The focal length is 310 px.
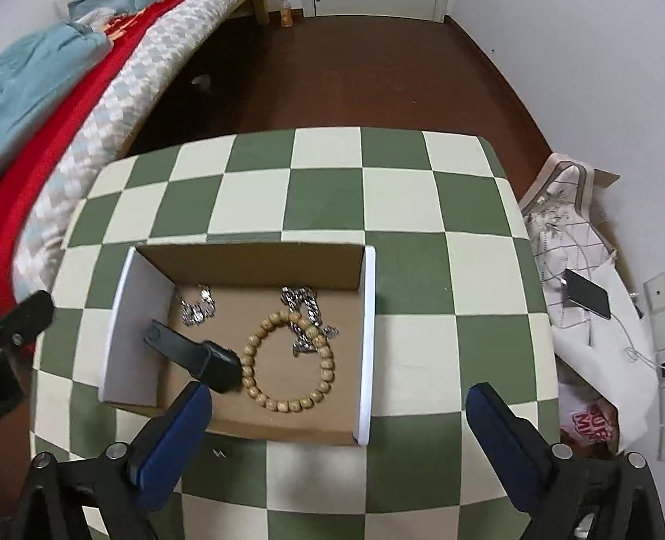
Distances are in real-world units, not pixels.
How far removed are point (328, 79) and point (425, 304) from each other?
1.217 metres

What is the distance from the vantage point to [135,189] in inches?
12.58

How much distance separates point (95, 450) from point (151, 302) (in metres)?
0.167

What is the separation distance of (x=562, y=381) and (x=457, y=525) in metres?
0.517

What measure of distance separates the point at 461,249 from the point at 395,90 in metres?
1.093

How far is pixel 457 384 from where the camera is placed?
21.5cm

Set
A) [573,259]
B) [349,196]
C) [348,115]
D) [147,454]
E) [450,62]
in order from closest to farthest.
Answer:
[147,454]
[349,196]
[573,259]
[348,115]
[450,62]

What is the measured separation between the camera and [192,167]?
1.065ft

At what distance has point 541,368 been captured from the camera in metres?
0.214

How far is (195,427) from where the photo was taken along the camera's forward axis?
0.087 m

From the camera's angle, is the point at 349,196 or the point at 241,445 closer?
the point at 241,445

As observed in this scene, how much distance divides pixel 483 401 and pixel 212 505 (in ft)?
0.726

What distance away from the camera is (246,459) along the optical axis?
196mm

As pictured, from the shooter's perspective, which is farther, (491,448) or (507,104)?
(507,104)

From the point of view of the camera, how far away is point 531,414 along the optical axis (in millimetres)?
198

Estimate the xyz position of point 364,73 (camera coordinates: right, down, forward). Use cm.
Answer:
(13.1, -85.4, 114.2)

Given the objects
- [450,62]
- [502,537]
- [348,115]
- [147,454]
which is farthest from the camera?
[450,62]

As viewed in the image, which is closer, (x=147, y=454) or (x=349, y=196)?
(x=147, y=454)

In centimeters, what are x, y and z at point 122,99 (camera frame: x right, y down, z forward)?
(-41.7, -35.4, 44.3)

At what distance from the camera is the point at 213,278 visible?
242 mm

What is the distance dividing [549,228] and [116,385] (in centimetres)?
73.6

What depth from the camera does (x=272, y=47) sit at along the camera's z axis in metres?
1.318

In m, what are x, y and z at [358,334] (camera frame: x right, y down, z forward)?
(0.020, 0.049, 0.235)
